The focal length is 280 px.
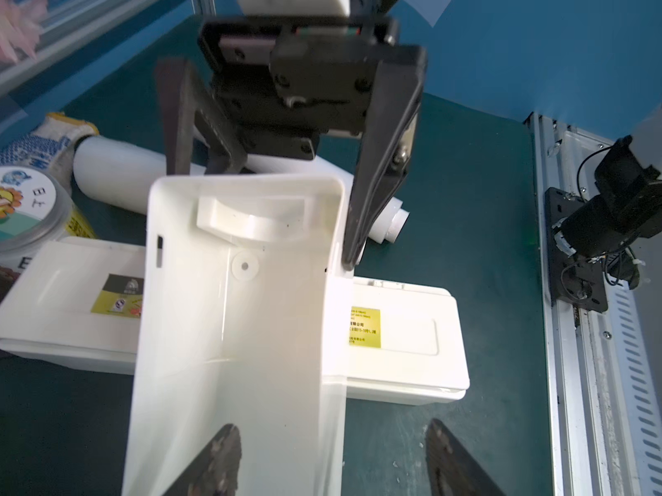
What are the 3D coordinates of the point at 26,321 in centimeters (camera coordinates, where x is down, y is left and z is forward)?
(4.5, 19.7, 17.7)

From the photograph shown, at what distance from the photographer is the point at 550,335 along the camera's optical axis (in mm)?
327

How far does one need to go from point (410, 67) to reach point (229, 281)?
130mm

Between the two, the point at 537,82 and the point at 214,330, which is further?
the point at 537,82

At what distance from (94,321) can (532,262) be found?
1.570 ft

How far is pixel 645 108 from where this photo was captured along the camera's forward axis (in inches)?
20.10

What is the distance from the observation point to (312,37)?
0.419 feet

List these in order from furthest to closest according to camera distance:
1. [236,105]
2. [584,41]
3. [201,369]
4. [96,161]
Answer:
[584,41] → [96,161] → [236,105] → [201,369]

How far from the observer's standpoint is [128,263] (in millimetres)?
206

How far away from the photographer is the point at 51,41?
1.167ft

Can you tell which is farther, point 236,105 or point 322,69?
point 236,105

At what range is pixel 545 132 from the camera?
0.534 metres

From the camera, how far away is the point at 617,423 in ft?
0.931

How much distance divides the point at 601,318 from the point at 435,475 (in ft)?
1.361

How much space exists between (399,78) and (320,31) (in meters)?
0.042

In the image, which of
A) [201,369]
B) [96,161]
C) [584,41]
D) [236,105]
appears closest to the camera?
[201,369]

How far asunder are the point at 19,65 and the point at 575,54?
2.597ft

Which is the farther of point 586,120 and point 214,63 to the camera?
point 586,120

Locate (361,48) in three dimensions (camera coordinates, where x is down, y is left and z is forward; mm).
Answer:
(-79, -13, 123)

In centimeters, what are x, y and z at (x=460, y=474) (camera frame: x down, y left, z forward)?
(5.2, -3.2, 6.4)

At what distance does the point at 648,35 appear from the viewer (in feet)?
1.468

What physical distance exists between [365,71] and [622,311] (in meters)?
0.458

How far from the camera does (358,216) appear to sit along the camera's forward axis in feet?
0.391
